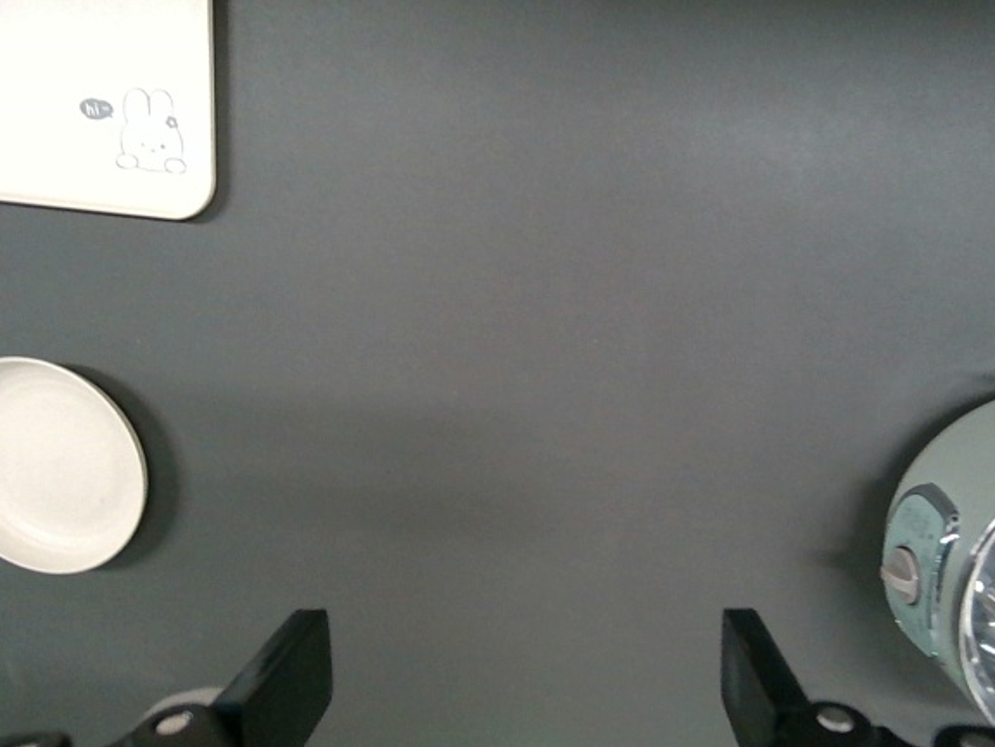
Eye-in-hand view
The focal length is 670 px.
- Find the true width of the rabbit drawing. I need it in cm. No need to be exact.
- 5 centimeters
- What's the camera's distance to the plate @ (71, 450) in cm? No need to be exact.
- 60 centimeters
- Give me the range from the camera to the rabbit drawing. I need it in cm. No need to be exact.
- 54 centimeters
